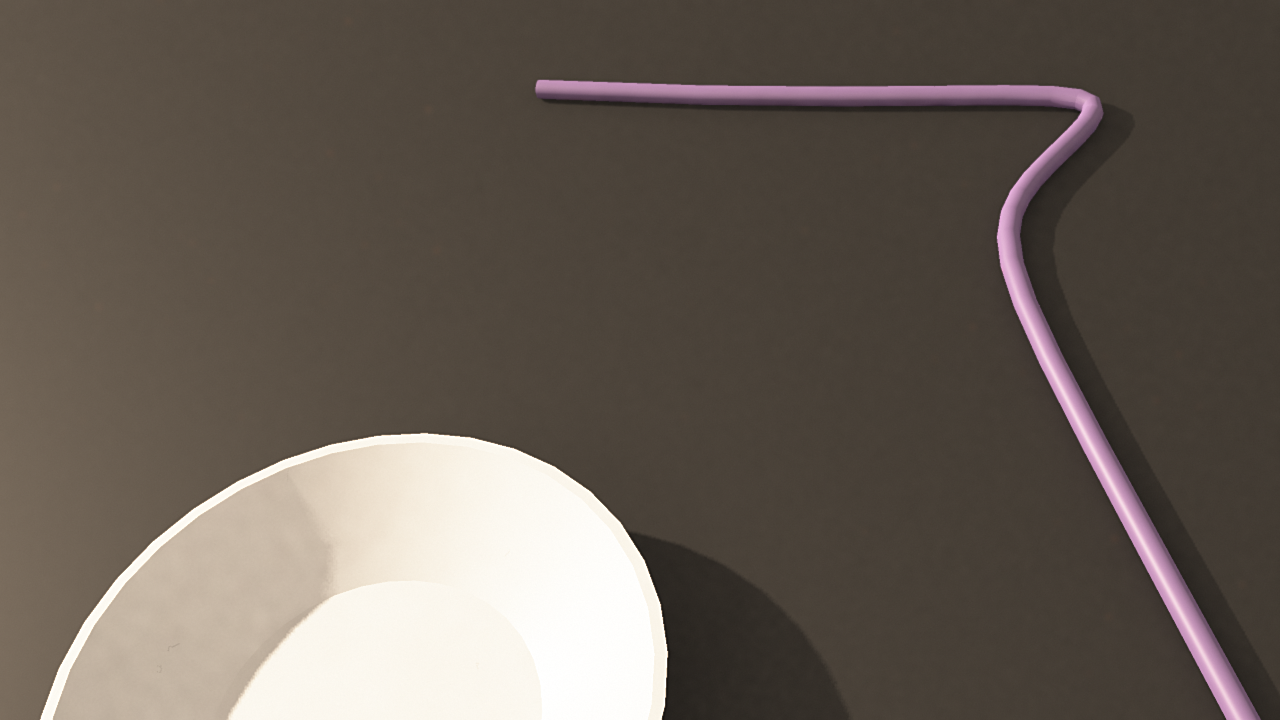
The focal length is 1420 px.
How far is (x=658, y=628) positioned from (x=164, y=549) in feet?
0.434

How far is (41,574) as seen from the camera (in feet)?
1.297

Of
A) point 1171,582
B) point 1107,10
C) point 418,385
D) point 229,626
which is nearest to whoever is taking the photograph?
point 1171,582

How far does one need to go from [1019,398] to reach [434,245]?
7.59 inches

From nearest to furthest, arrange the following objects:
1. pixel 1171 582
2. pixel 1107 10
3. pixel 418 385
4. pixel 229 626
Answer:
pixel 1171 582 < pixel 229 626 < pixel 418 385 < pixel 1107 10

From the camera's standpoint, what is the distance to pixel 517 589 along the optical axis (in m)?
0.359

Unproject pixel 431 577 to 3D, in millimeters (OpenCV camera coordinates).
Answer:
(-54, 56, 369)

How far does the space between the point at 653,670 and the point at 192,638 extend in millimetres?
123

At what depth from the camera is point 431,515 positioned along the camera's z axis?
1.221 feet

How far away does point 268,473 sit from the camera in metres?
0.375

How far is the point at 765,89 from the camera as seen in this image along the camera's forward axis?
481 millimetres

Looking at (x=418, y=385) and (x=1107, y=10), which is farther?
(x=1107, y=10)

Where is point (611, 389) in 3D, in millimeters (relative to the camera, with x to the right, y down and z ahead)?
(-8, 9, 410)

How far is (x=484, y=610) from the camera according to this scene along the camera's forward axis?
1.183 feet

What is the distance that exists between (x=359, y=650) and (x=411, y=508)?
0.128 ft

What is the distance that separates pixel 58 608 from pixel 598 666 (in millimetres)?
157

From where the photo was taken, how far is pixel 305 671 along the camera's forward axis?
1.169 ft

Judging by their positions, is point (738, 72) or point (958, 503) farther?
point (738, 72)

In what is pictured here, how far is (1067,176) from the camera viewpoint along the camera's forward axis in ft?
1.444

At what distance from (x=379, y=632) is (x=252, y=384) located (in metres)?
0.108

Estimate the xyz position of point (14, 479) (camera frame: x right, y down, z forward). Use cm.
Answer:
(-18.5, 3.5, 42.1)

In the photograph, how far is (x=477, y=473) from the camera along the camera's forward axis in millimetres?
369
